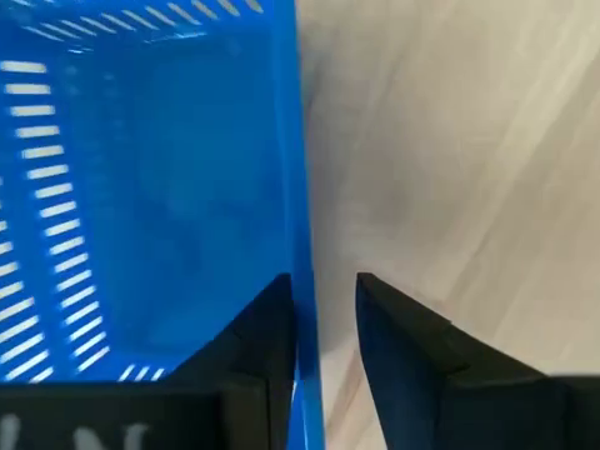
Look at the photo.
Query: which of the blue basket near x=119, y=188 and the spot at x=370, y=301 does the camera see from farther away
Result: The blue basket near x=119, y=188
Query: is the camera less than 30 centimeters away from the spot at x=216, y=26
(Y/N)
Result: Y
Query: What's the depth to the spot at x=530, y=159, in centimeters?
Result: 10.6 centimeters
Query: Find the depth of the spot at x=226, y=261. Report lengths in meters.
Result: 0.145 meters
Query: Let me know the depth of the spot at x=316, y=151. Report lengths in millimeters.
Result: 118 millimeters
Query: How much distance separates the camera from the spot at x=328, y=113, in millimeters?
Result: 114 millimeters
